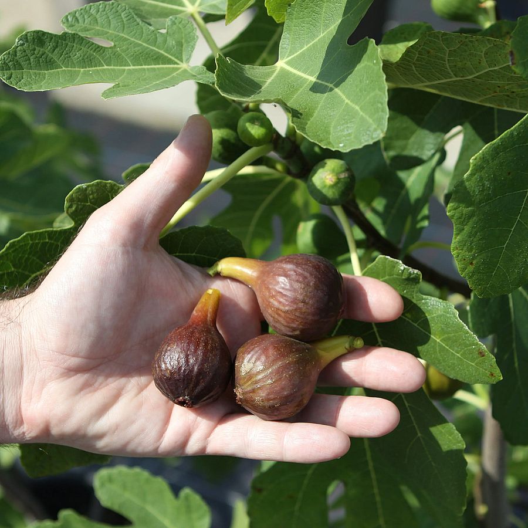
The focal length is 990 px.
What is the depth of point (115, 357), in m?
0.49
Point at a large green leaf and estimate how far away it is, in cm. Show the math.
Pixel: (425, 328)
Opposite edges: (363, 273), (497, 381)
Span in pixels = √((497 - 363)² + (381 - 273)²) = 172 px
True span ≈ 7.8 cm
Distance = focal length · true span / span in pixels = 990 · 7.8 / 172 = 44.9 cm
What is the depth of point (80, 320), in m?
0.47
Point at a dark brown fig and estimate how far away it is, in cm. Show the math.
Pixel: (292, 292)
Opposite edges: (219, 260), (340, 313)
Span in pixels = √((340 - 219)² + (313 - 260)²) = 132 px
True span ≈ 6.1 cm
Distance = focal length · true span / span in pixels = 990 · 6.1 / 132 = 45.8 cm
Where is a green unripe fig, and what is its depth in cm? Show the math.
Pixel: (321, 236)
Opposite edges: (298, 226), (348, 250)
Span in pixels = √((348 - 298)² + (250 - 226)²) = 55 px
True span ≈ 2.9 cm
Distance = focal length · true span / span in pixels = 990 · 2.9 / 55 = 52.2 cm
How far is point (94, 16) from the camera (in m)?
0.46
